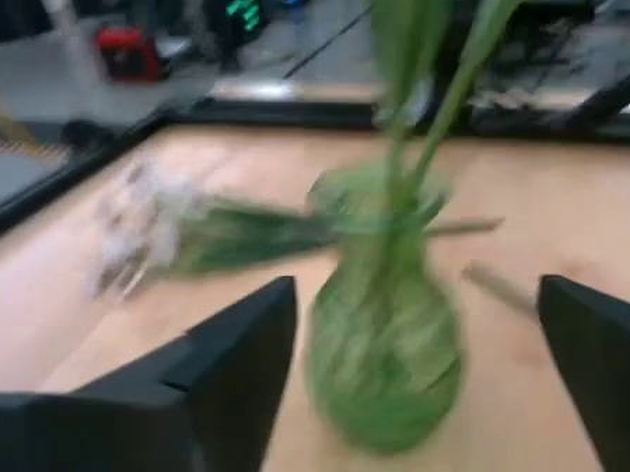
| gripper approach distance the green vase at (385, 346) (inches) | 1.9 |
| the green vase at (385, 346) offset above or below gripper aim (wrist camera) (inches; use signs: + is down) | 1.8 |
